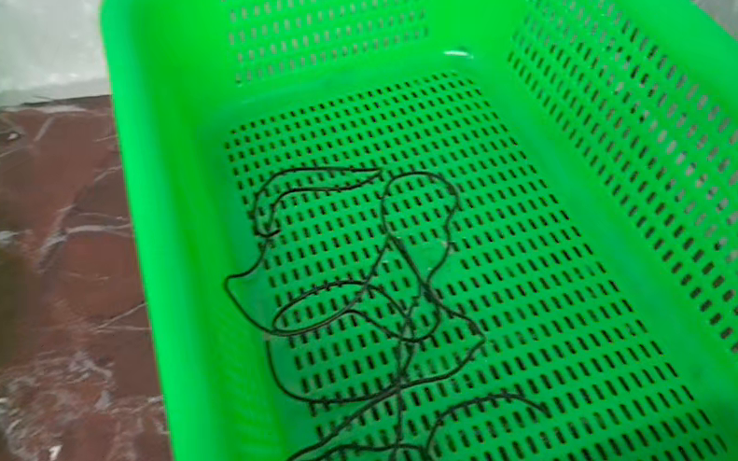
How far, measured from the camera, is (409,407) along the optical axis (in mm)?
284

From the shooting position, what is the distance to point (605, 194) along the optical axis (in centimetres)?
35.5

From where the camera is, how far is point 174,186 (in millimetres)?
246

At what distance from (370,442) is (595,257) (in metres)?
0.15

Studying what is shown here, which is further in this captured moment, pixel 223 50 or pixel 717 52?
pixel 223 50

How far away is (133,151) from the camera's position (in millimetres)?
246

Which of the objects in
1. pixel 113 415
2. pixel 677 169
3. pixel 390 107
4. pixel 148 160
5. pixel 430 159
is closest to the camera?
pixel 148 160

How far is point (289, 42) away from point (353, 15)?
0.04m

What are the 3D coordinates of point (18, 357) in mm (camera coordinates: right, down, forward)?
(-176, 60, 297)

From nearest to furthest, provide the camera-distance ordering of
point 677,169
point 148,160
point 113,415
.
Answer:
1. point 148,160
2. point 113,415
3. point 677,169

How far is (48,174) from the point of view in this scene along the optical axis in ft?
1.22

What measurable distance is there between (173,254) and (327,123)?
7.80 inches

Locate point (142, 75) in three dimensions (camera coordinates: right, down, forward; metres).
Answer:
(-0.104, -0.066, 0.283)

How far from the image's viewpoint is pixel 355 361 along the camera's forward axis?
299 mm

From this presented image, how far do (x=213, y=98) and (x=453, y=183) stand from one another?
0.16 m

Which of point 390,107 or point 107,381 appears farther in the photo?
point 390,107

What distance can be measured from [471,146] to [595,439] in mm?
174

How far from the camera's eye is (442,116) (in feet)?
1.33

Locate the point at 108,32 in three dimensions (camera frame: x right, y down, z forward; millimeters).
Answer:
(-126, -89, 298)

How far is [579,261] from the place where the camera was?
340 mm

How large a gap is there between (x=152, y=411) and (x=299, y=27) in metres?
0.23

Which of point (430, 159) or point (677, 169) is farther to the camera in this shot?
point (430, 159)

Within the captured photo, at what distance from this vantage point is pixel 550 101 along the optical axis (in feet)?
1.27
